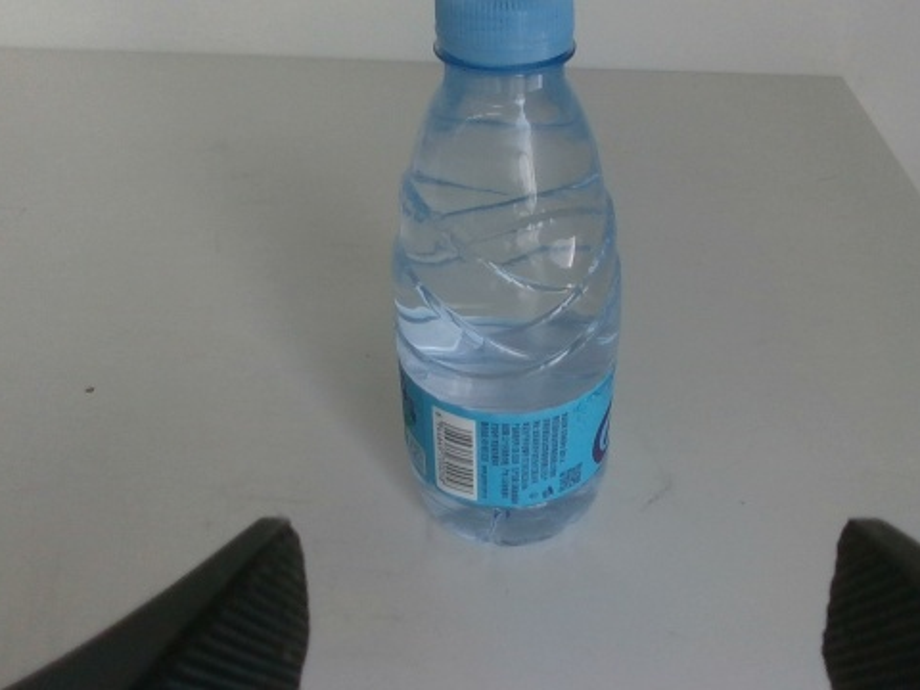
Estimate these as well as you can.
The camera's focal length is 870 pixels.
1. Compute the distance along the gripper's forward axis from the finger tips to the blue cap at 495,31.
~10.1 centimeters
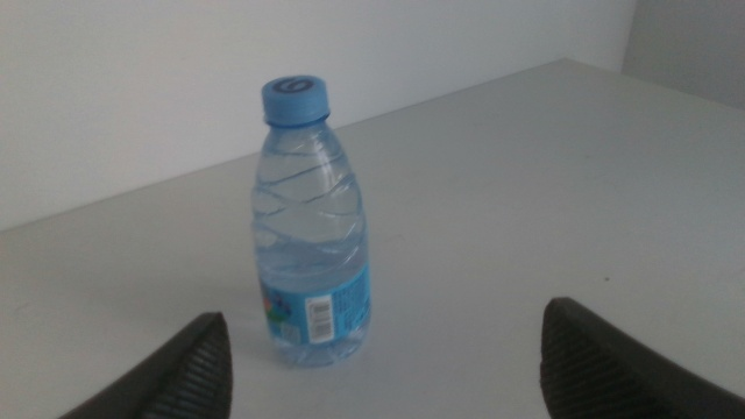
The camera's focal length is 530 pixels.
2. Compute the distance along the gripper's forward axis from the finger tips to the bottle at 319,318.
~16.1 centimeters
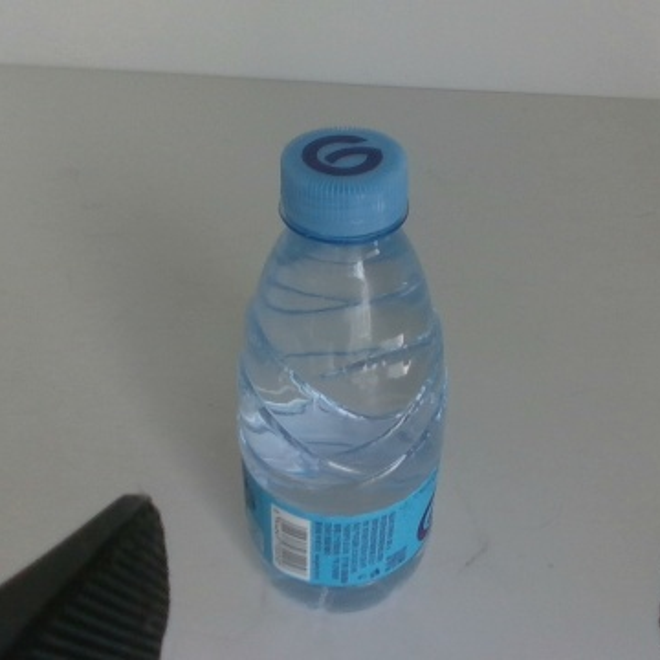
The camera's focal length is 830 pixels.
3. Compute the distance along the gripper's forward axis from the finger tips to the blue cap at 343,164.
~10.2 centimeters
